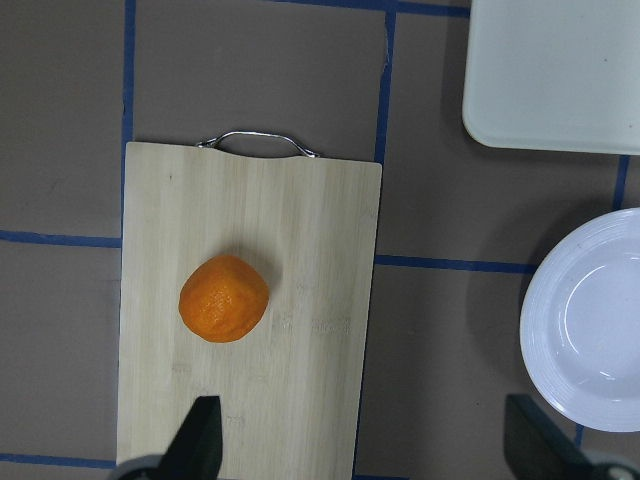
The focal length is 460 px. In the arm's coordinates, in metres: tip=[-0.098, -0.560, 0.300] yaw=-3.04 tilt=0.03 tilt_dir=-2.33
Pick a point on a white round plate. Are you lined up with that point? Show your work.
White round plate: at (581, 309)
Going straight down, the gripper lands at: (329, 272)
Error right in the picture ≈ 0.254 m
Error up in the picture ≈ -0.044 m
Picture right, in the arm's axes = (cos(yaw), sin(yaw)) = (cos(-3.04), sin(-3.04)) = (-0.995, -0.101)
Picture up, in the arm's axes = (-sin(yaw), cos(yaw)) = (0.101, -0.995)
Move = error right * picture right + error up * picture up = 0.254 * (-0.995, -0.101) + (-0.044) * (0.101, -0.995) = (-0.257, 0.018) m
New position = tip + move = (-0.098, -0.560) + (-0.257, 0.018) = (-0.355, -0.542) m
Distance to move = sqrt((-0.257)^2 + 0.018^2) = 0.258 m
Lined up (within 0.02 m)? 0.258 >= 0.02, so no
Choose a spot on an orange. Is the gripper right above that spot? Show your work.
Orange: at (225, 294)
Going straight down, the gripper lands at: (329, 272)
Error right in the picture ≈ -0.090 m
Error up in the picture ≈ -0.006 m
Picture right, in the arm's axes = (cos(yaw), sin(yaw)) = (cos(-3.04), sin(-3.04)) = (-0.995, -0.101)
Picture up, in the arm's axes = (-sin(yaw), cos(yaw)) = (0.101, -0.995)
Move = error right * picture right + error up * picture up = -0.090 * (-0.995, -0.101) + (-0.006) * (0.101, -0.995) = (0.089, 0.015) m
New position = tip + move = (-0.098, -0.560) + (0.089, 0.015) = (-0.009, -0.545) m
Distance to move = sqrt(0.089^2 + 0.015^2) = 0.090 m
Lined up (within 0.02 m)? 0.090 >= 0.02, so no
